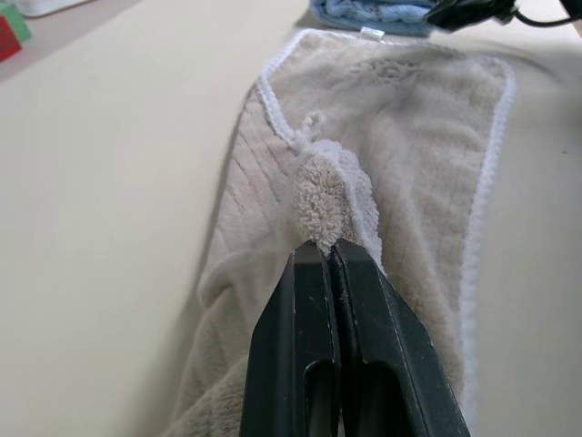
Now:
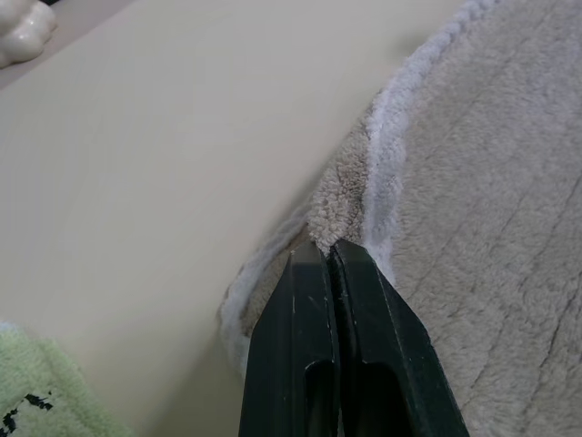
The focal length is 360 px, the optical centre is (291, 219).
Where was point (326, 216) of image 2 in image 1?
moved
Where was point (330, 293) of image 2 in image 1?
on the gripper
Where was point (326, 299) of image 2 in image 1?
on the gripper
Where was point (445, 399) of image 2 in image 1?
on the gripper
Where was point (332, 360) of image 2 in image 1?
on the gripper
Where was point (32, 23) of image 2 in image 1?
out of view
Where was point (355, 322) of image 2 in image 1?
on the gripper
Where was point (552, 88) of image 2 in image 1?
hidden
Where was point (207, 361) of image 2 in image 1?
out of view
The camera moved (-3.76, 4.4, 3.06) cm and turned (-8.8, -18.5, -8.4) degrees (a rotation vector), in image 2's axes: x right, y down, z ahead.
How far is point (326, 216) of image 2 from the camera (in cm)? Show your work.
Same point in image 1: it moved, so can't triangulate
Estimated depth ≈ 9.7 cm
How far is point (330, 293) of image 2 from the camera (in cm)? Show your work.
Same point in image 1: it moves with the camera, so can't triangulate
Estimated depth ≈ 7.1 cm
